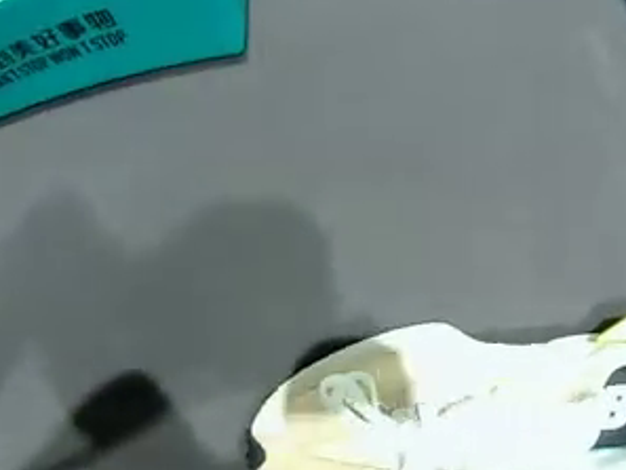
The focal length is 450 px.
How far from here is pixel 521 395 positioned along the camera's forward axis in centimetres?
18.8

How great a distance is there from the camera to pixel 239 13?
12.05 inches

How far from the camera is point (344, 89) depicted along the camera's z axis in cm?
33.3

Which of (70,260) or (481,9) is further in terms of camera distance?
(481,9)

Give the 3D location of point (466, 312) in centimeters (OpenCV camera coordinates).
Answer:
(10.5, 5.1, 29.0)

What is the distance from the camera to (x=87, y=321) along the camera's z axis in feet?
0.994

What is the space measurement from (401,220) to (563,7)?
29.1 cm

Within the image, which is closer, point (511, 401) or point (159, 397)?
point (511, 401)

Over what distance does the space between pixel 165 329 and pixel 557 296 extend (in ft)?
0.930

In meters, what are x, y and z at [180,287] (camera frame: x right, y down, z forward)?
(-0.094, 0.034, 0.304)

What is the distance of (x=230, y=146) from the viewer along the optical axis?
1.072 feet

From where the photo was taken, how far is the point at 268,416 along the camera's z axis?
23.6cm

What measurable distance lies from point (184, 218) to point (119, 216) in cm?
5.5

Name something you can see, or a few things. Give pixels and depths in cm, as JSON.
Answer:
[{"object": "sneaker", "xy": [479, 422], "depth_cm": 18.8}]

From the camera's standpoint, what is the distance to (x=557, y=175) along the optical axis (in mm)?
310

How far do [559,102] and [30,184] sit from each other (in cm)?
45.0

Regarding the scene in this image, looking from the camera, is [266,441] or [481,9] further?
[481,9]

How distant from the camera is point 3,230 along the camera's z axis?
12.85 inches
